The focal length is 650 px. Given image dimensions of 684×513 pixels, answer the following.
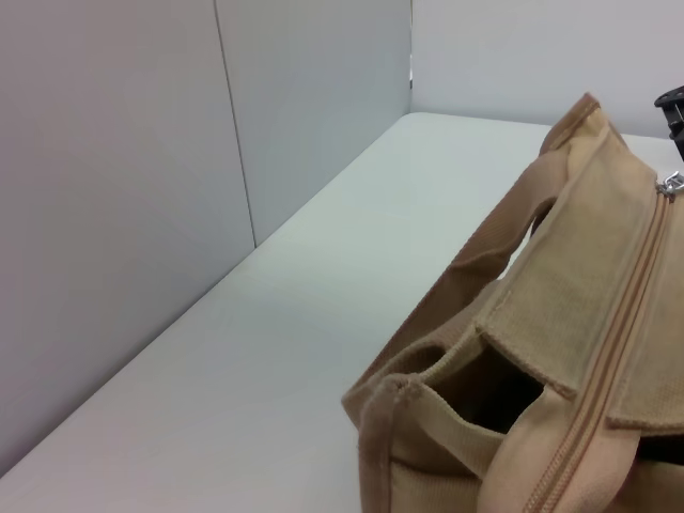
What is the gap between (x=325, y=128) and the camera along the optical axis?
732 mm

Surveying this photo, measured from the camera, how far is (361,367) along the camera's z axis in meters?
0.500

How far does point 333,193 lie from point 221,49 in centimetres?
23.9

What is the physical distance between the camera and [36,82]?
39.7cm

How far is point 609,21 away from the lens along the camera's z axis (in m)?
0.762

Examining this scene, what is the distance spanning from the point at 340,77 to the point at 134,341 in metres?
0.381

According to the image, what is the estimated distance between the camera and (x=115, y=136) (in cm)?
46.2

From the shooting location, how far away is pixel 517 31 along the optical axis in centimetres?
81.6

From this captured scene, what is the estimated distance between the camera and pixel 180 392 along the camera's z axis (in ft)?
1.617

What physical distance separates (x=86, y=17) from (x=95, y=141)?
79 mm

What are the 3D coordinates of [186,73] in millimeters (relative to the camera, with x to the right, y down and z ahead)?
(-116, -146, 512)

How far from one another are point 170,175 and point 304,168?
212 mm

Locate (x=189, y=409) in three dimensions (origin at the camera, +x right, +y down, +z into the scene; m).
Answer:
(-0.106, 0.110, 0.477)

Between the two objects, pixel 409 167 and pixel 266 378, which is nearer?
pixel 266 378

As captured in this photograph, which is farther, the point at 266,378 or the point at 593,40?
the point at 593,40

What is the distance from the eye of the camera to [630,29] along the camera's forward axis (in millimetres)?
756

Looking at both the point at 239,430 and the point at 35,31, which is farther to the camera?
the point at 239,430
